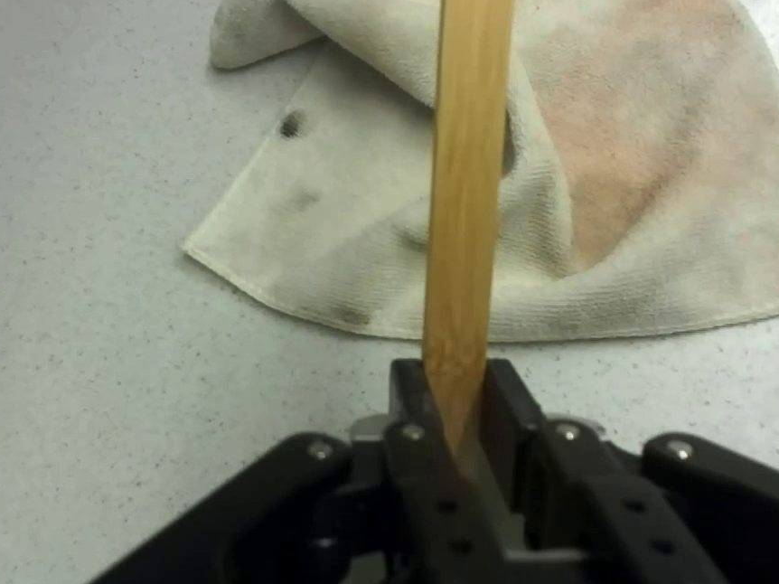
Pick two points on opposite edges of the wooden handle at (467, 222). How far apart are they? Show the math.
Real size ≈ 1.6 cm
Edge pixels: (430, 220), (496, 224)
Apparent size = √((496 - 430)² + (224 - 220)²) = 66 px
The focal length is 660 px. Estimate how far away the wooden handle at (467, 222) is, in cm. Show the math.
Distance from the camera = focal length × real size / apparent size = 660 × 1.6 / 66 = 16.0 cm
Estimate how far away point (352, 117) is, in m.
0.315
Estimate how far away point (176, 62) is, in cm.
35.5
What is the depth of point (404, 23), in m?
0.276
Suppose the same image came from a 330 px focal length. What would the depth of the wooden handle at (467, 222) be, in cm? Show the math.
Distance from the camera = focal length × real size / apparent size = 330 × 1.6 / 66 = 8.0 cm
